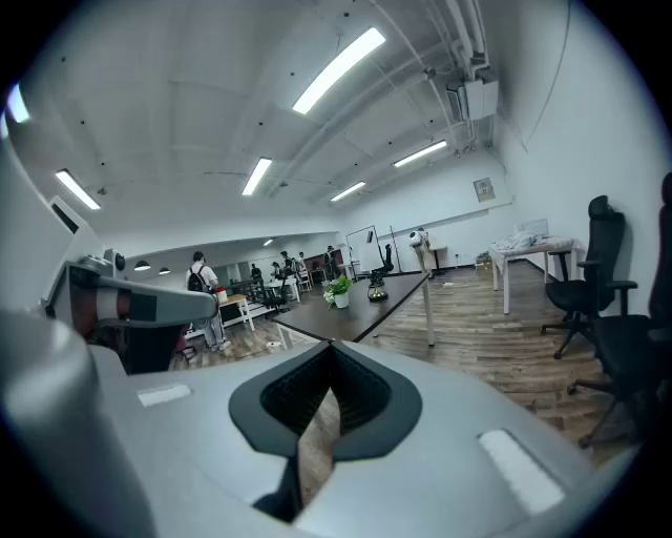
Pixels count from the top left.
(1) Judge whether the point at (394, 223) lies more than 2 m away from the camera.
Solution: yes
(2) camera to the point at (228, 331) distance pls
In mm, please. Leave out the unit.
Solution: 2984
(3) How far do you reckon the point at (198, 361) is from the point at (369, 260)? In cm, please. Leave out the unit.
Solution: 283.3
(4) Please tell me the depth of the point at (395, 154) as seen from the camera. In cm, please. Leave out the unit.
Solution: 321.1
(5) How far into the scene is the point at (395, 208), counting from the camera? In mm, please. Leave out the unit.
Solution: 4406
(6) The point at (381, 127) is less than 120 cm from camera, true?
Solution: no
